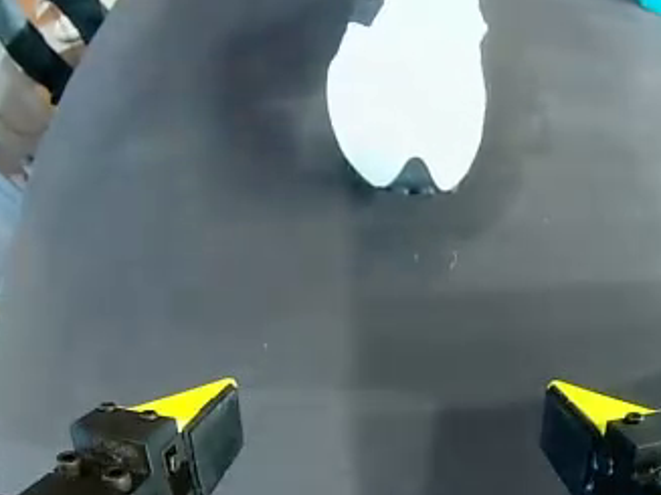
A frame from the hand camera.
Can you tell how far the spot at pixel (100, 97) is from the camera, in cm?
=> Its depth is about 34.3 cm.
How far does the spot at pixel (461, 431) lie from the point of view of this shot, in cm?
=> It's roughly 22.1 cm from the lens.
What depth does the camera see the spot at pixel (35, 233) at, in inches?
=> That's 11.6 in.
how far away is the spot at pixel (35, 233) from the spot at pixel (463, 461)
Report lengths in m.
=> Roughly 0.360 m in a straight line.
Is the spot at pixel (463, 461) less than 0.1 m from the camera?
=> No.
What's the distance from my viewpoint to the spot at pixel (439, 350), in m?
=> That's 0.240 m.
